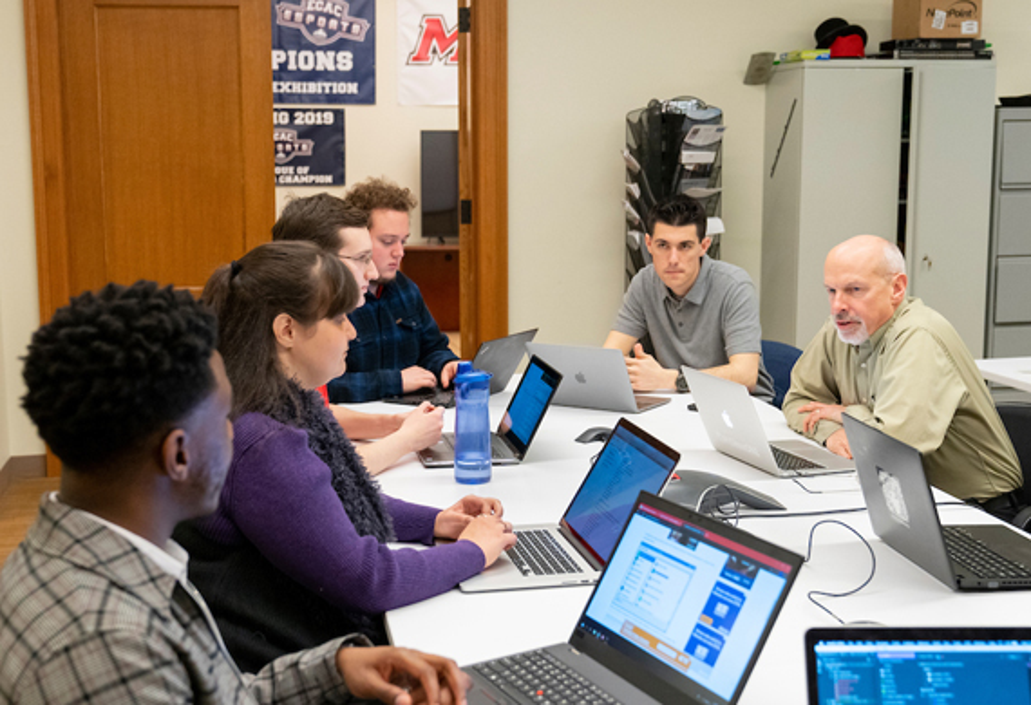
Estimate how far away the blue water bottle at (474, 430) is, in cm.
213.5
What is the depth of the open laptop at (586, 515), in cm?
165.1
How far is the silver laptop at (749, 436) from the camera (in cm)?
223.2
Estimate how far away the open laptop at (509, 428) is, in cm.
234.2
